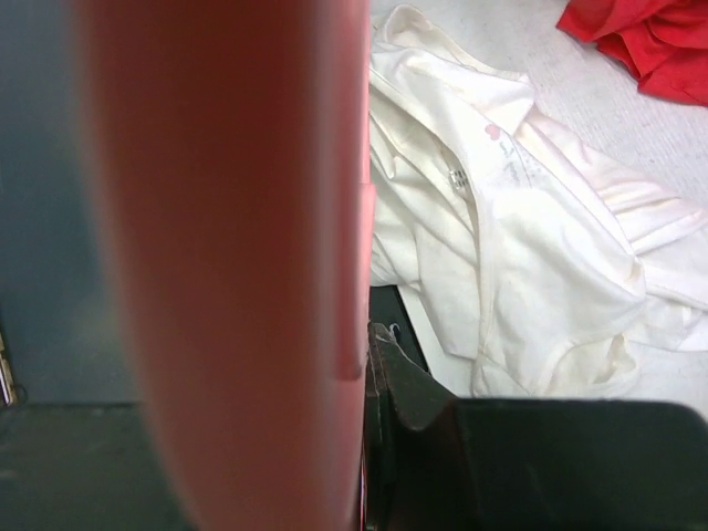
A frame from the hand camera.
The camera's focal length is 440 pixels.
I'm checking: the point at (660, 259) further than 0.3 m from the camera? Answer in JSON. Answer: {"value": true}
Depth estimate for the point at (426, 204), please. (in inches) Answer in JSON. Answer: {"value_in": 15.1}
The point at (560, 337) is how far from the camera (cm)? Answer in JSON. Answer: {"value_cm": 38.9}
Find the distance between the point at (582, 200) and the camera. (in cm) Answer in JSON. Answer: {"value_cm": 36.0}
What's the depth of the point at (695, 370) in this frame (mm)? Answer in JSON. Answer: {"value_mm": 385}
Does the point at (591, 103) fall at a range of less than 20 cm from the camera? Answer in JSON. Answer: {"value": false}
